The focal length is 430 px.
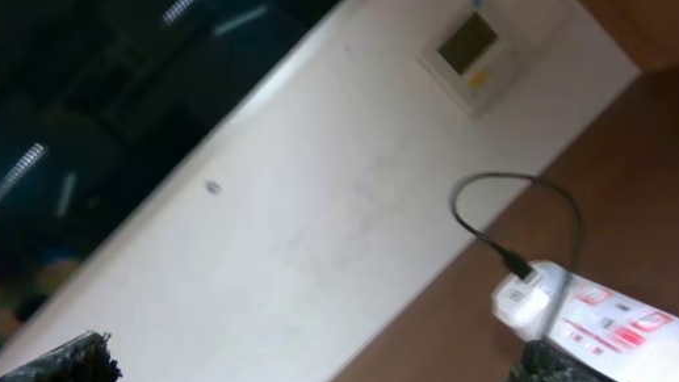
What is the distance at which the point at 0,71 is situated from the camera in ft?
2.02

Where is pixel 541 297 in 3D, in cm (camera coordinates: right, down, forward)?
(17.0, 9.0, 36.4)

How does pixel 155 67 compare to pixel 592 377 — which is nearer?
pixel 592 377

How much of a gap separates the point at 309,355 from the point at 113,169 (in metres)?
0.41

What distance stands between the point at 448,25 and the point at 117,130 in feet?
1.69

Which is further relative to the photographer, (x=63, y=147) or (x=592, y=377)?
(x=63, y=147)

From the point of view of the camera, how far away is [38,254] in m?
0.63

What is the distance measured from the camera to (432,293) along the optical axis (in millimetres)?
621

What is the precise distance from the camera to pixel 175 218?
1.958 feet

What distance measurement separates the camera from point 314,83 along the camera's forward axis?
2.004 feet

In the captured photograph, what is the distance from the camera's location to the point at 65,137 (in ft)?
2.06

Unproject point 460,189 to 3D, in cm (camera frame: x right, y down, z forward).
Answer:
(18.0, -0.1, 65.0)

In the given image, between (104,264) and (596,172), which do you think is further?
(104,264)

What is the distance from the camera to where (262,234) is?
2.017ft

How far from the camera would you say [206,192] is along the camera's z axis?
0.60 metres

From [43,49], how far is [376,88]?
0.50 m

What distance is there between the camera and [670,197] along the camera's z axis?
42.9cm

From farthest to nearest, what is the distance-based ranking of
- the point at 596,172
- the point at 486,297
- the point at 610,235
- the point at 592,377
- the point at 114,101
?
the point at 114,101, the point at 596,172, the point at 486,297, the point at 610,235, the point at 592,377

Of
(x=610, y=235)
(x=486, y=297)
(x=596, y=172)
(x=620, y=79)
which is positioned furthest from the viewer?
(x=620, y=79)

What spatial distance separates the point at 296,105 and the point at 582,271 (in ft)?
1.33

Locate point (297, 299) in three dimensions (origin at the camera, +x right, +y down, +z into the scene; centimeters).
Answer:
(-6.3, 16.2, 62.8)

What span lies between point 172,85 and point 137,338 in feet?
1.24

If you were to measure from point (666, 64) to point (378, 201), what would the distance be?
1.494 feet
